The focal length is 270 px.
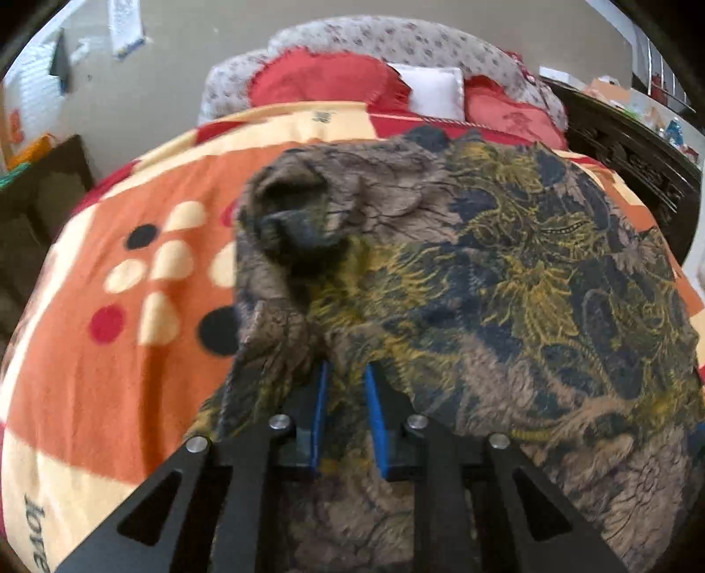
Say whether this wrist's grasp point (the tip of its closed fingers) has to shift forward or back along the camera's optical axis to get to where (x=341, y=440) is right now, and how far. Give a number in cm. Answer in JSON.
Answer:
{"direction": "back", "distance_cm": 3.4}

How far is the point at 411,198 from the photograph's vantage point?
164 millimetres

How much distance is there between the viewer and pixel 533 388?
9.9 cm

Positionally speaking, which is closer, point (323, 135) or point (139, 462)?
point (139, 462)

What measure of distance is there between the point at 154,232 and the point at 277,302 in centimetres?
13.6

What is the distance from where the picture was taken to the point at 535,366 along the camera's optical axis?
10.5cm

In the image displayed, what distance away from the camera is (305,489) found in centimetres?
8.2

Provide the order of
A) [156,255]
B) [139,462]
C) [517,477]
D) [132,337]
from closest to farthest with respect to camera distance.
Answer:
[517,477]
[139,462]
[132,337]
[156,255]

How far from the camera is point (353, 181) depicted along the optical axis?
159 millimetres

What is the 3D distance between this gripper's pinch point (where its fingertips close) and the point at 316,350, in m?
0.022

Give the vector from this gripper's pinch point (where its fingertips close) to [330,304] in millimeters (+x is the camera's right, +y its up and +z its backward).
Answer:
(-5, 33, -5)

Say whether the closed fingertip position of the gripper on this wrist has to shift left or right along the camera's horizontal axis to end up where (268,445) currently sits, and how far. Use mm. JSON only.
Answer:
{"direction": "left", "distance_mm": 20}

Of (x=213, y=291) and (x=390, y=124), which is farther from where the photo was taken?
(x=390, y=124)

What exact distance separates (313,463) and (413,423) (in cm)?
3.2

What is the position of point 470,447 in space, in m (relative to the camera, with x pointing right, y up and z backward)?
(0.039, -0.044, -0.065)

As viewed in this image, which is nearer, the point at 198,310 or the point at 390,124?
the point at 198,310

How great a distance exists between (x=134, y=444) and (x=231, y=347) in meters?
0.073

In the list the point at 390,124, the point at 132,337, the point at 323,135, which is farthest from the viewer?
the point at 390,124

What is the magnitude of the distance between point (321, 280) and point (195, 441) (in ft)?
0.328

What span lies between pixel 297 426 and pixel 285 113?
1.179ft

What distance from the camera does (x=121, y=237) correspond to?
0.165m

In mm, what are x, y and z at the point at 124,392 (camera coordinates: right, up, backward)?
(-110, -46, -98)

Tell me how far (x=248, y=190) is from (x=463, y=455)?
0.157 meters

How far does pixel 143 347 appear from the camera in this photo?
0.357 ft

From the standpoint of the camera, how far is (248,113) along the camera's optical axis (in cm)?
31.7

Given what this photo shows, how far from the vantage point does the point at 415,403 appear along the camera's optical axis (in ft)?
0.346

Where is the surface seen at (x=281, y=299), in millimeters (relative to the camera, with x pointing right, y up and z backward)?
(-26, 1, -116)
